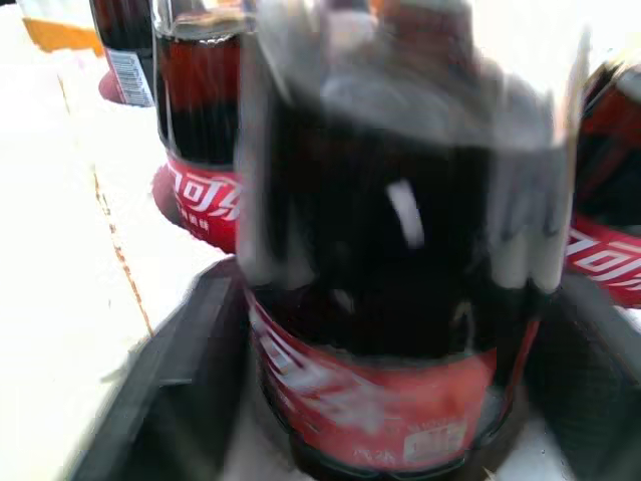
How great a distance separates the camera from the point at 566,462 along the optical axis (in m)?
0.064

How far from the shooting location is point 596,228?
0.270ft

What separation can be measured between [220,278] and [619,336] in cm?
6.6

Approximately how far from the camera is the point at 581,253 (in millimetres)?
85

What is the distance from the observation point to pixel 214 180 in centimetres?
10.3

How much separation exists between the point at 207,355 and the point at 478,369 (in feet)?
0.131

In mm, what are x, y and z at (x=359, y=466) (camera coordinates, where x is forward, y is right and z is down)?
(64, 6, 37)

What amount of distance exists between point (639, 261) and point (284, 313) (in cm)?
7.7

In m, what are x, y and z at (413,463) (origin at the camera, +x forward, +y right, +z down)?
(0.062, 0.015, 0.036)

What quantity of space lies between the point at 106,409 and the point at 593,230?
0.314 feet

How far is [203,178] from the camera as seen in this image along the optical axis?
0.339 ft

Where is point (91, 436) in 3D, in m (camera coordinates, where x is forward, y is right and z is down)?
(0.055, -0.032, 0.028)

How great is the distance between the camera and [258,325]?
6.3cm

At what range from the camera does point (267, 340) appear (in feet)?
0.205

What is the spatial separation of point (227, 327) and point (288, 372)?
0.042 feet

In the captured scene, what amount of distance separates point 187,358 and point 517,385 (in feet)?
0.183

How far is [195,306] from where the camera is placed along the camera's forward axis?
0.217ft

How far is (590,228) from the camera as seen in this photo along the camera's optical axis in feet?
0.271
